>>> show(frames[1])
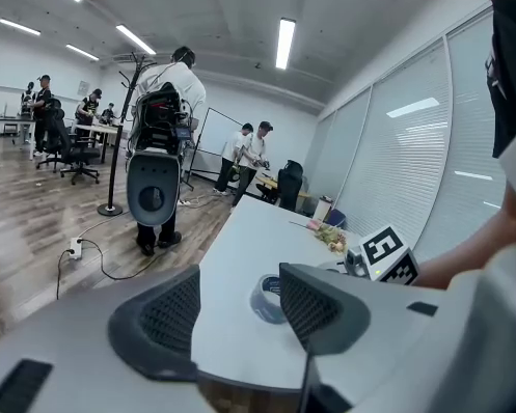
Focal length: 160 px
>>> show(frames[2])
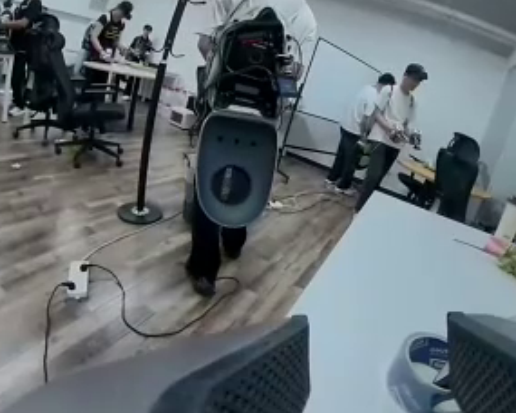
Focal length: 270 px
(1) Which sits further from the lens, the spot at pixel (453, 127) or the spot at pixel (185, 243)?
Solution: It would be the spot at pixel (453, 127).
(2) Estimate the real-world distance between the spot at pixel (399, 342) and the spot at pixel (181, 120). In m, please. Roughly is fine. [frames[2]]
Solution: They're about 4.4 meters apart.
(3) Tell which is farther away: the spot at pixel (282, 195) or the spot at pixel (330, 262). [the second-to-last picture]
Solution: The spot at pixel (282, 195), by depth.
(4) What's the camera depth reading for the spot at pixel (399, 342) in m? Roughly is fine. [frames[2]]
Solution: The depth is 0.3 meters.
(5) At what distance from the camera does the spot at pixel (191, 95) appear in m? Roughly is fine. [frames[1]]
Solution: The spot at pixel (191, 95) sits about 0.8 meters away.
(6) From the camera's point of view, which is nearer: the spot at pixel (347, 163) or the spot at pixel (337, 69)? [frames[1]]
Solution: The spot at pixel (347, 163).
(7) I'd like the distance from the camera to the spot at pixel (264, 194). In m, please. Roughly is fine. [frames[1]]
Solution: Estimated at 3.4 meters.
